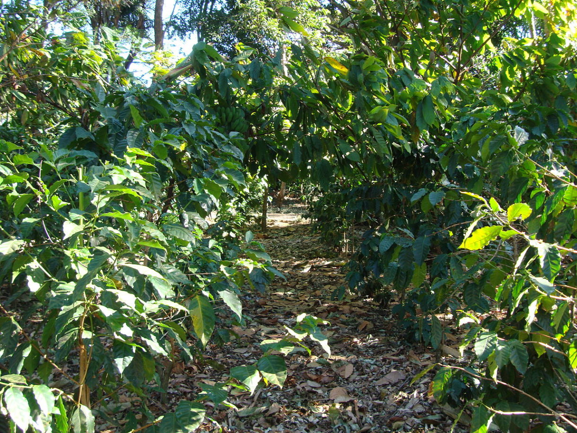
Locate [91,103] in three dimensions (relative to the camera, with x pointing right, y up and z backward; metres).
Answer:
(-0.98, 0.56, -2.25)

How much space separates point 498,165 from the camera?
1.78 m

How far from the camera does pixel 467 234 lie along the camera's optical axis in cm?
119

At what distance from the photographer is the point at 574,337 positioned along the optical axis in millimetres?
1284

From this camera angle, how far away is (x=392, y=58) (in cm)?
320

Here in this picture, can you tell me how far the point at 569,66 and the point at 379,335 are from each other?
2.34 metres

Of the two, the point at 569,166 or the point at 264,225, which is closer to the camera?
the point at 569,166

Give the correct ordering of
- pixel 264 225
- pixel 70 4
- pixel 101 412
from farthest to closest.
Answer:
pixel 264 225, pixel 70 4, pixel 101 412

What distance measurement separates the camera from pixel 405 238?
2453 mm

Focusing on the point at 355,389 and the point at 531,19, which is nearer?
the point at 355,389

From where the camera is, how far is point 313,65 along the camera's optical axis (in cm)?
293

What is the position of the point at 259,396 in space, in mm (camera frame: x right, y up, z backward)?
(-178, -1119, -2797)

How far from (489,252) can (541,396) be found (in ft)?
3.04

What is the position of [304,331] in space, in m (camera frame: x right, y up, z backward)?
(0.05, -0.34, -1.33)

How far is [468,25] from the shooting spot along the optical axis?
3.26 m

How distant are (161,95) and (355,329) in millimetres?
2512

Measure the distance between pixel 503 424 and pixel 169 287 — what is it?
123 centimetres

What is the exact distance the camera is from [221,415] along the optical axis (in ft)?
8.39

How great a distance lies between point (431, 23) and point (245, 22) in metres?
8.68

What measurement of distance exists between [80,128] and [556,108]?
98.8 inches

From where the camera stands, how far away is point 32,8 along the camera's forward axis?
315 cm

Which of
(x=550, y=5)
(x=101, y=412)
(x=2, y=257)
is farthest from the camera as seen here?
(x=550, y=5)

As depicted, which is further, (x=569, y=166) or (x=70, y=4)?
(x=70, y=4)
